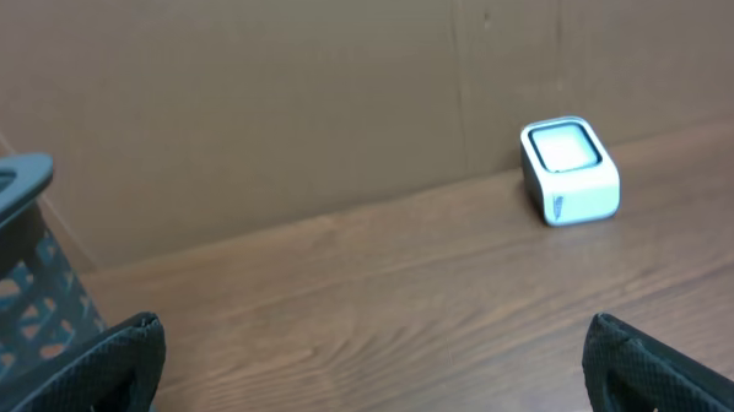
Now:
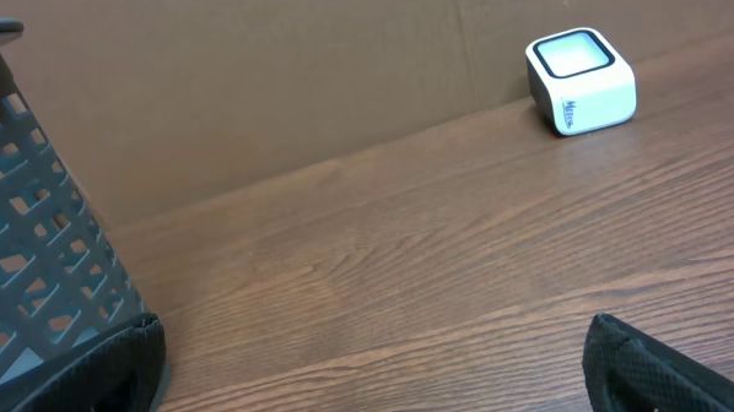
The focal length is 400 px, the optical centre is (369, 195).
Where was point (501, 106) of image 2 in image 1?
[492, 174]
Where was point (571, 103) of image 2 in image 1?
[560, 198]
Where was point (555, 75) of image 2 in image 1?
[547, 168]
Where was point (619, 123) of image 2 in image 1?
[602, 218]
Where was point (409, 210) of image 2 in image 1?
[405, 293]
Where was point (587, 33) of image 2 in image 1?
[577, 126]
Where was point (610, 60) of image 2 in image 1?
[598, 159]
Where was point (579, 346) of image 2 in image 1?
on the gripper
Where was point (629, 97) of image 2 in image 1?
[613, 196]
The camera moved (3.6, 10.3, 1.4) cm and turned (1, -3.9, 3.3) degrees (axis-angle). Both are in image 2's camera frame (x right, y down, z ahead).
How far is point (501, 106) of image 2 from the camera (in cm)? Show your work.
In image 1: (492, 174)
Lens distortion: small
With the camera's turn undone = (492, 174) rotated by (-1, 3.9, -3.3) degrees = (521, 173)
Shift in y = 173 − 106 = 67 px
Pixels from centre = 173 − 195 = -22 px
Depth = (focal length × move down − pixels from centre × move ahead) / shift = (400 × 10.3 − (-22) × 1.4) / 67 = (4120 − (-30.8)) / 67 = 4150.8 / 67 = 62.0 cm
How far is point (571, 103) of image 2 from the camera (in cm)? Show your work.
In image 1: (560, 198)
Lens distortion: small
With the camera's turn undone = (560, 198) rotated by (-1, 3.9, -3.3) degrees = (595, 193)
Shift in y = 193 − 103 = 90 px
Pixels from centre = 193 − 195 = -2 px
Depth = (focal length × move down − pixels from centre × move ahead) / shift = (400 × 10.3 − (-2) × 1.4) / 90 = (4120 − (-2.8)) / 90 = 4122.8 / 90 = 45.8 cm
